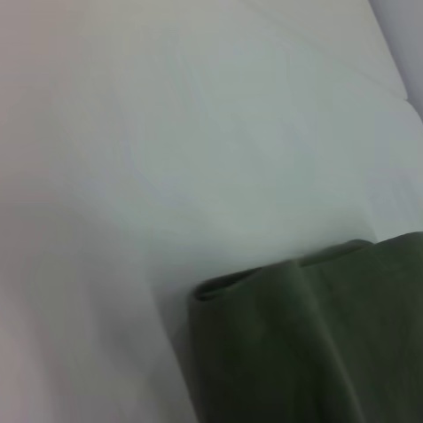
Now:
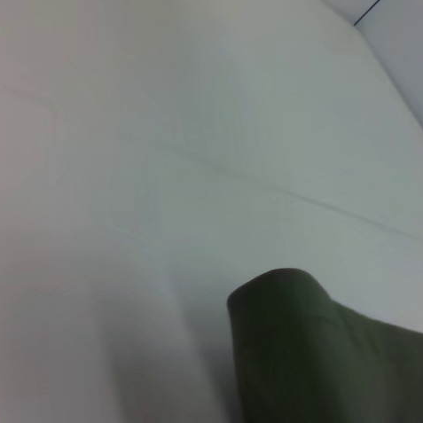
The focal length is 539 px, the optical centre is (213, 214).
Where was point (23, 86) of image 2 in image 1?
out of view
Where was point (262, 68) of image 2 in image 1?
out of view
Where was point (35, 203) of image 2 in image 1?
out of view
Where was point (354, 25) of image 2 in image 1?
out of view
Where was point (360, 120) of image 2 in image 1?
out of view
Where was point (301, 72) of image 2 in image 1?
out of view
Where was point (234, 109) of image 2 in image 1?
out of view
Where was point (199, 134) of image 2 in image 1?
out of view
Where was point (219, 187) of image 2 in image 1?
out of view
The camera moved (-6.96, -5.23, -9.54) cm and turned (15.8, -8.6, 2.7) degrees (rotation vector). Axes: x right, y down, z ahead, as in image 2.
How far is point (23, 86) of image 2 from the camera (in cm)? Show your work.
Same point in image 1: out of view, so can't triangulate
Depth ≈ 31.4 cm
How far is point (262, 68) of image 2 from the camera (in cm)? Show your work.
Same point in image 1: out of view, so can't triangulate
Depth ≈ 59.6 cm
